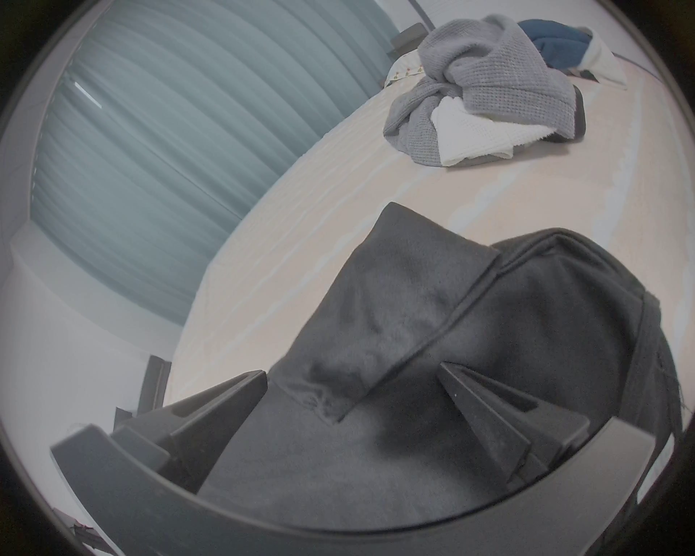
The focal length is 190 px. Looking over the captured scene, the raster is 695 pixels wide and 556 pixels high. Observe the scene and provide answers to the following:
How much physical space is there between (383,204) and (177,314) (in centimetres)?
247.2

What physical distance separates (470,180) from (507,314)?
0.363ft

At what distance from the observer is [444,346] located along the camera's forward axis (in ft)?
0.258

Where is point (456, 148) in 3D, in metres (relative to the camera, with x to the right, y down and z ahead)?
(0.087, -0.103, 0.117)

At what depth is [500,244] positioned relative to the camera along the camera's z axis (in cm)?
8.4

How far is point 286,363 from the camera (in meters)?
0.129

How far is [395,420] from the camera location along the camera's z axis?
74 millimetres

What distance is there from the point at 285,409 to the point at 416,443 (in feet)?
0.325

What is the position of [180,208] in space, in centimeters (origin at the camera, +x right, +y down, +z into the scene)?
(-120.8, -50.5, 102.5)

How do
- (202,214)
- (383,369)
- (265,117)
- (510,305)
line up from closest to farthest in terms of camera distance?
(510,305)
(383,369)
(265,117)
(202,214)

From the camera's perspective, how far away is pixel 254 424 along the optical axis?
129 mm

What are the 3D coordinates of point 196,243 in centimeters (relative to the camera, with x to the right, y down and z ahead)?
(-120.2, -28.2, 123.4)

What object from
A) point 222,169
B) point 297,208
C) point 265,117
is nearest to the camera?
point 297,208

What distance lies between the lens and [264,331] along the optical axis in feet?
0.631

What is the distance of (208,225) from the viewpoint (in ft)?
3.873

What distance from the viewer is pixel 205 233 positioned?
1212 millimetres

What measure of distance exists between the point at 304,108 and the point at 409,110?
1134 millimetres

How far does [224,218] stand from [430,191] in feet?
4.818

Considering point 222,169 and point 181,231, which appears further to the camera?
point 181,231

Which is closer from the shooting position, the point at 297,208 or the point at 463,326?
the point at 463,326

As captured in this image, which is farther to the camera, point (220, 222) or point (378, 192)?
point (220, 222)

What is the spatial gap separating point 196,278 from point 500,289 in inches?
78.63

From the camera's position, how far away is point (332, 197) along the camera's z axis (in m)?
0.258
